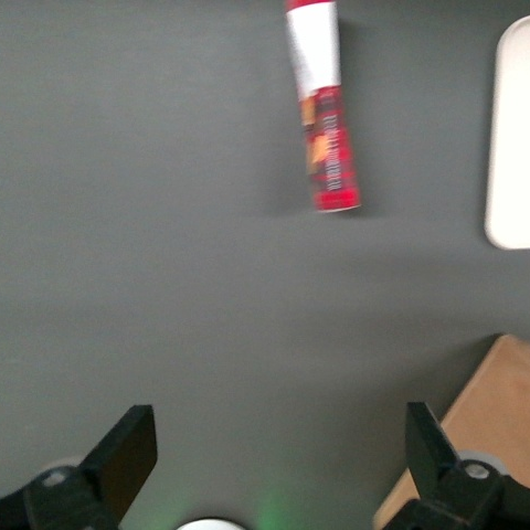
> How far in front of the tool tip does the box at 326,109 sit along the gripper's axis, ignoring sideways offset (inches)?
approx. 10.9 inches
> left or right of the jaws: the box at 326,109
right
> camera image wise should i go up or down to be aiming at the box at 326,109
up
